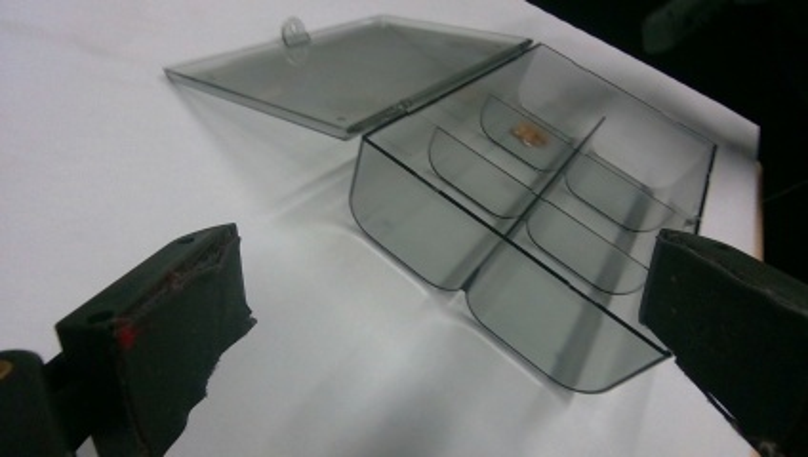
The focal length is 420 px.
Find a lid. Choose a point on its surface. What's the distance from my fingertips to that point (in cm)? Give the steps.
Where the fingertips would meet: pixel (439, 256), depth ≈ 11.4 cm
Lid: pixel (340, 79), depth ≈ 25.6 cm
Forward = object depth - fingertip depth = 25.6 - 11.4 = 14.2 cm
Right of the fingertips ≈ -4.9 cm
Down from the fingertips ≈ -10.1 cm
Total distance = √(forward² + right² + down²) = √(14.2² + (-4.9)² + (-10.1)²) = 18.1 cm
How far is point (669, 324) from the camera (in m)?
0.083
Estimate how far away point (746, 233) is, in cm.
27.1
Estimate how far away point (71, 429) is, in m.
0.052
